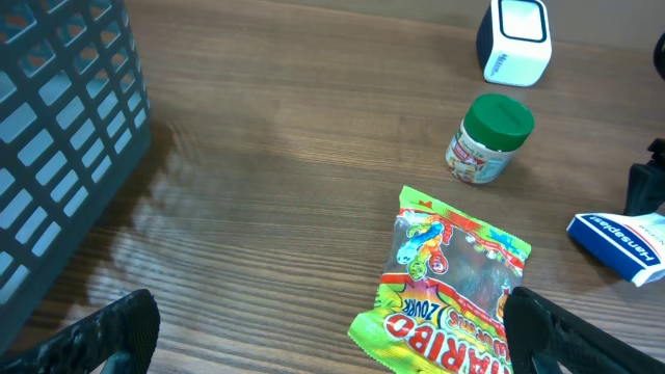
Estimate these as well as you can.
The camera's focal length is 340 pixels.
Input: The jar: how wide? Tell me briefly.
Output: Close to 2.6 inches.
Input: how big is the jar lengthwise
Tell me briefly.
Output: Roughly 4.0 inches.
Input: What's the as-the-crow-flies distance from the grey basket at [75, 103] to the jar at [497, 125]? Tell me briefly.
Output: 14.6 inches or so.
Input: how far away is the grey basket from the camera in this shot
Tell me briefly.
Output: That's 10.0 inches.
